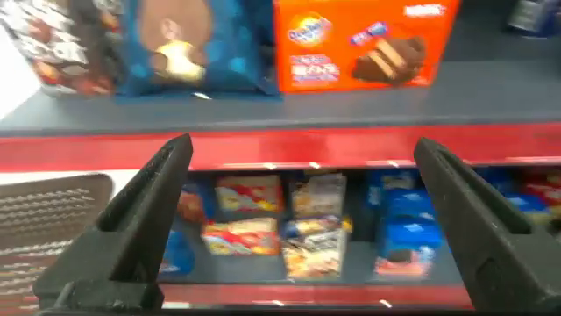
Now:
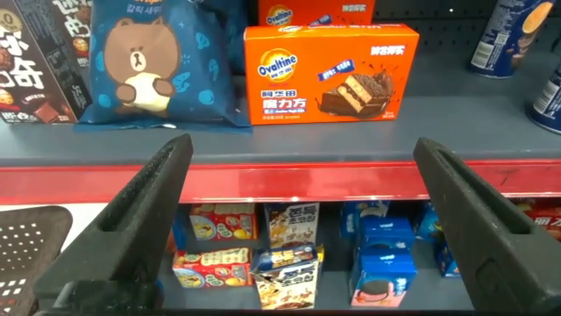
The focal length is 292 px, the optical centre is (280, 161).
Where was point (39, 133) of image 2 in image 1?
[80, 105]
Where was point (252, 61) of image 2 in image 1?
[282, 25]
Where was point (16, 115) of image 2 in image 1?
[56, 87]
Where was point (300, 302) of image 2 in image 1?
[325, 269]
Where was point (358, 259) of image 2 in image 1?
[383, 228]
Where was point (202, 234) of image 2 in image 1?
[229, 205]
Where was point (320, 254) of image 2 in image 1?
[345, 222]
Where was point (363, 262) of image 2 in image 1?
[388, 231]
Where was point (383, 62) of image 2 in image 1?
[417, 24]
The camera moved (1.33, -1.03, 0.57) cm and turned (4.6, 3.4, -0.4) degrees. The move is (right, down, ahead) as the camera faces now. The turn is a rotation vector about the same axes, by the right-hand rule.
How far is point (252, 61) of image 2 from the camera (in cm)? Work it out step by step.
Match in image 1: (282, 25)
Lens distortion: small
Without the rotation = (282, 25) rotated by (-4.6, -3.4, 0.4) degrees = (266, 52)
Parallax in x = 266 - 252 = 14 px
Pixels from centre = 266 - 280 = -14 px
Depth = (focal length · move right - pixels from centre · move ahead) / parallax = (292 · 1.33 - (-14) · 0.57) / 14 = (388.36 - (-7.98)) / 14 = 396.34 / 14 = 28.3 cm
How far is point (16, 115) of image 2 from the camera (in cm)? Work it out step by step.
Match in image 1: (56, 87)
Lens distortion: small
Without the rotation = (56, 87) rotated by (-4.6, -3.4, 0.4) degrees = (32, 107)
Parallax in x = 32 - 16 = 16 px
Pixels from centre = 32 - 280 = -248 px
Depth = (focal length · move right - pixels from centre · move ahead) / parallax = (292 · 1.33 - (-248) · 0.57) / 16 = (388.36 - (-141.36)) / 16 = 529.72 / 16 = 33.1 cm
